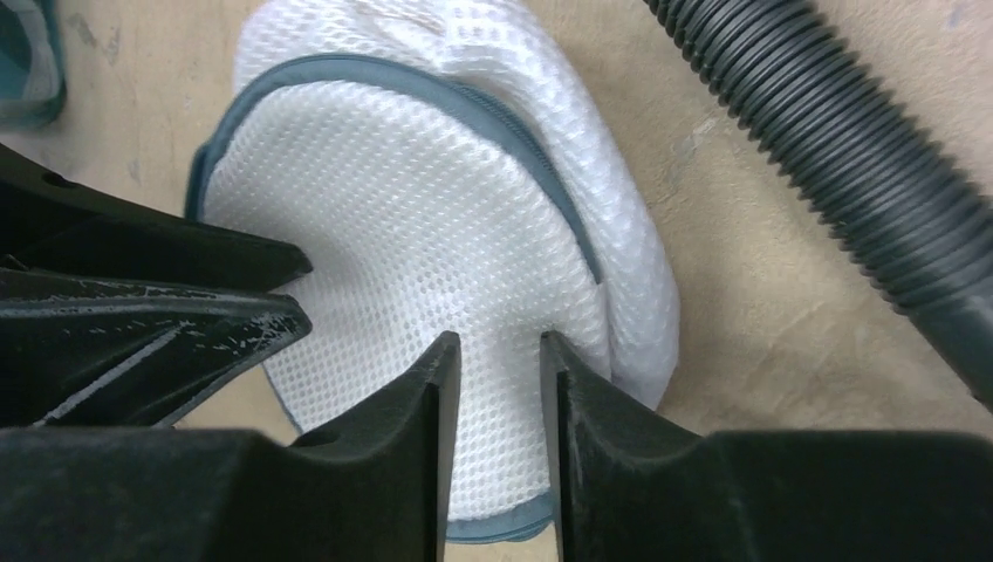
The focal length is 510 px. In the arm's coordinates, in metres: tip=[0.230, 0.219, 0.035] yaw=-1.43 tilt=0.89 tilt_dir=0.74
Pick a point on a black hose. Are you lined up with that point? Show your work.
Black hose: pixel (904, 211)
Going straight down, the gripper lands at: (511, 336)
Gap right in the picture ≈ 0.090 m
Gap up in the picture ≈ 0.040 m
Picture right, in the arm's axes = (cos(yaw), sin(yaw)) = (cos(-1.43), sin(-1.43)) = (0.140, -0.990)
Picture up, in the arm's axes = (-sin(yaw), cos(yaw)) = (0.990, 0.140)
Move = gap right · picture right + gap up · picture up = 0.090 · (0.140, -0.990) + 0.040 · (0.990, 0.140) = (0.052, -0.083) m
New position = tip + move = (0.230, 0.219) + (0.052, -0.083) = (0.282, 0.136) m
Length of the move = √(0.052² + (-0.083)²) = 0.098 m
Lined up (within 0.02 m)? 0.098 ≥ 0.02, so no
